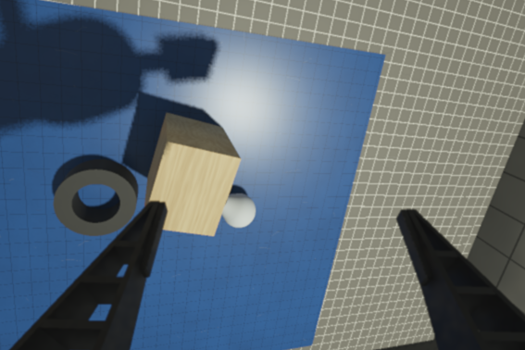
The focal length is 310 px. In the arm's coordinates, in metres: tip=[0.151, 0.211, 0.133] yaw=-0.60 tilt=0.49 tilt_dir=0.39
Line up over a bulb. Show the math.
Bulb: pixel (239, 210)
Where the gripper would land: (215, 104)
Gap right in the picture ≈ 0.015 m
Gap up in the picture ≈ -0.083 m
Picture right, in the arm's axes = (cos(yaw), sin(yaw)) = (cos(-0.60), sin(-0.60)) = (0.825, -0.565)
Picture up, in the arm's axes = (-sin(yaw), cos(yaw)) = (0.565, 0.825)
Move = gap right × picture right + gap up × picture up = 0.015 × (0.825, -0.565) + (-0.083) × (0.565, 0.825) = (-0.035, -0.077) m
Target = tip + move = (0.151, 0.211) + (-0.035, -0.077) = (0.116, 0.134) m
Distance to move = √((-0.035)² + (-0.077)²) = 0.085 m
Lined up already (within 0.02 m)? 0.085 ≥ 0.02, so no
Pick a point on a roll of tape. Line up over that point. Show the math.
Roll of tape: pixel (90, 216)
Where the gripper would land: (215, 104)
Gap right in the picture ≈ -0.097 m
Gap up in the picture ≈ -0.081 m
Picture right, in the arm's axes = (cos(yaw), sin(yaw)) = (cos(-0.60), sin(-0.60)) = (0.825, -0.565)
Picture up, in the arm's axes = (-sin(yaw), cos(yaw)) = (0.565, 0.825)
Move = gap right × picture right + gap up × picture up = -0.097 × (0.825, -0.565) + (-0.081) × (0.565, 0.825) = (-0.126, -0.012) m
Target = tip + move = (0.151, 0.211) + (-0.126, -0.012) = (0.025, 0.199) m
Distance to move = √((-0.126)² + (-0.012)²) = 0.127 m
Lined up already (within 0.02 m)? 0.127 ≥ 0.02, so no
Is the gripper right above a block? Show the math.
Block: pixel (192, 174)
Where the gripper would land: (215, 104)
Gap right in the picture ≈ -0.024 m
Gap up in the picture ≈ -0.027 m
Picture right, in the arm's axes = (cos(yaw), sin(yaw)) = (cos(-0.60), sin(-0.60)) = (0.825, -0.565)
Picture up, in the arm's axes = (-sin(yaw), cos(yaw)) = (0.565, 0.825)
Move = gap right × picture right + gap up × picture up = -0.024 × (0.825, -0.565) + (-0.027) × (0.565, 0.825) = (-0.035, -0.009) m
Target = tip + move = (0.151, 0.211) + (-0.035, -0.009) = (0.116, 0.202) m
Distance to move = √((-0.035)² + (-0.009)²) = 0.036 m
Lined up (within 0.02 m)? 0.036 ≥ 0.02, so no
